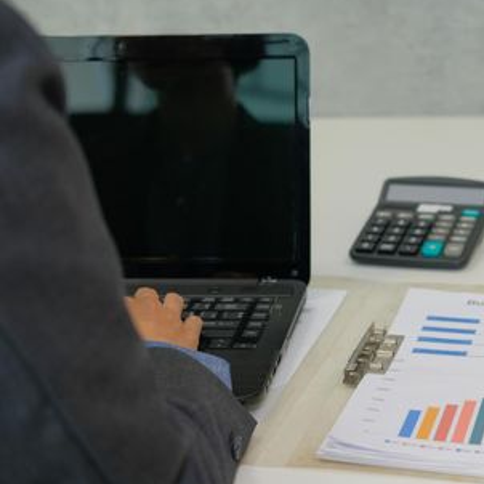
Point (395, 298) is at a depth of 130 centimeters.
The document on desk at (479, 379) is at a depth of 114 centimeters.
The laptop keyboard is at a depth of 122 centimeters.
